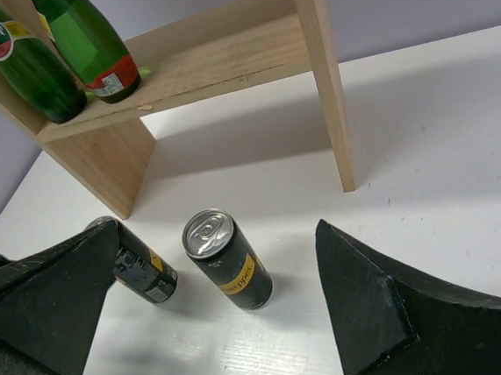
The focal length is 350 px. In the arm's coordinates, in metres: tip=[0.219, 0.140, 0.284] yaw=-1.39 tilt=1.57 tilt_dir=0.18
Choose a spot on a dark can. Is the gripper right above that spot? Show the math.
Dark can: at (217, 246)
Going straight down, the gripper lands at: (335, 370)
Offset right in the picture ≈ -0.067 m
Offset up in the picture ≈ 0.082 m
Picture right, in the arm's axes = (cos(yaw), sin(yaw)) = (cos(-1.39), sin(-1.39)) = (0.180, -0.984)
Picture up, in the arm's axes = (-sin(yaw), cos(yaw)) = (0.984, 0.180)
Move = offset right × picture right + offset up × picture up = -0.067 × (0.180, -0.984) + 0.082 × (0.984, 0.180) = (0.069, 0.081) m
New position = tip + move = (0.219, 0.140) + (0.069, 0.081) = (0.288, 0.221) m
Distance to move = √(0.069² + 0.081²) = 0.106 m
Lined up (within 0.02 m)? 0.106 ≥ 0.02, so no
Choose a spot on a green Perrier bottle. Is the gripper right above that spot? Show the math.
Green Perrier bottle: at (30, 67)
Going straight down, the gripper lands at: (335, 370)
Offset right in the picture ≈ -0.241 m
Offset up in the picture ≈ 0.278 m
Picture right, in the arm's axes = (cos(yaw), sin(yaw)) = (cos(-1.39), sin(-1.39)) = (0.180, -0.984)
Picture up, in the arm's axes = (-sin(yaw), cos(yaw)) = (0.984, 0.180)
Move = offset right × picture right + offset up × picture up = -0.241 × (0.180, -0.984) + 0.278 × (0.984, 0.180) = (0.230, 0.287) m
New position = tip + move = (0.219, 0.140) + (0.230, 0.287) = (0.449, 0.427) m
Distance to move = √(0.230² + 0.287²) = 0.368 m
Lined up (within 0.02 m)? 0.368 ≥ 0.02, so no
